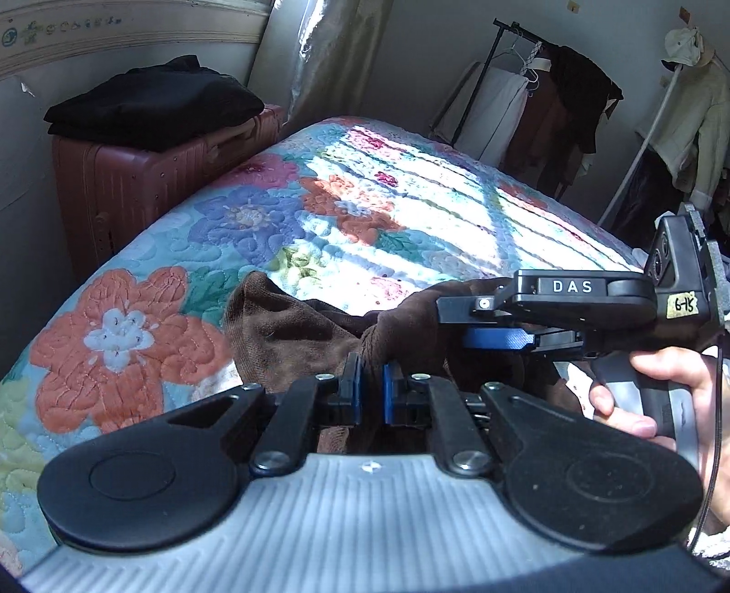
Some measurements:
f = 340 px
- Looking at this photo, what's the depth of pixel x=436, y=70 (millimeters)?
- 1204 mm.
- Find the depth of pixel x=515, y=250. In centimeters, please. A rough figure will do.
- 58 cm.
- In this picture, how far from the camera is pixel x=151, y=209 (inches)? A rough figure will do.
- 14 in.
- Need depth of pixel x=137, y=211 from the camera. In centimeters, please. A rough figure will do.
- 36 cm.
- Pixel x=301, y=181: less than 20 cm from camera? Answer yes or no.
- No.
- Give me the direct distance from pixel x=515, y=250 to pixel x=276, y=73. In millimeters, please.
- 813 mm.
